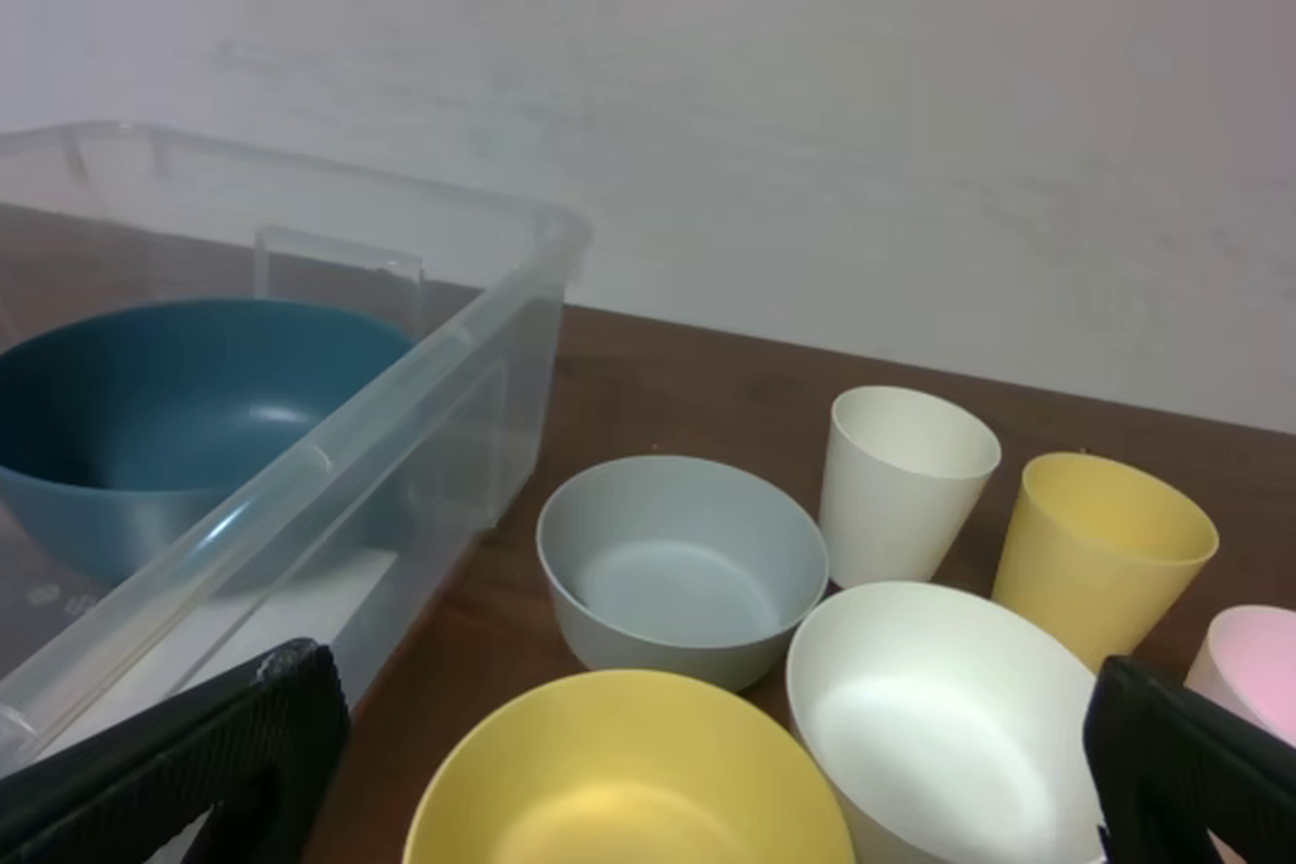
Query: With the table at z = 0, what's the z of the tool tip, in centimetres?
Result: 17.2
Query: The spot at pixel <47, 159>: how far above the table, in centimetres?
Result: 12.7
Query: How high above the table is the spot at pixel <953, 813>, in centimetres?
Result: 0.0
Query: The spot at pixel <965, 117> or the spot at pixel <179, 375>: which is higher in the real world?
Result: spot at pixel <965, 117>
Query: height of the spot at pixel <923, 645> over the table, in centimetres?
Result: 2.6
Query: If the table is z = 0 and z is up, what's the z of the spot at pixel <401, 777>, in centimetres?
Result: 0.0
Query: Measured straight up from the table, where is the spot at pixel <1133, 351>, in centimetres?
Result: 4.5
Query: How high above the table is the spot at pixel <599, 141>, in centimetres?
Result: 13.0
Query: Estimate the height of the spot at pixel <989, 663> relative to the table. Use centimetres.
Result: 2.9
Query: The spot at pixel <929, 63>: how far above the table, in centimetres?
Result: 21.5
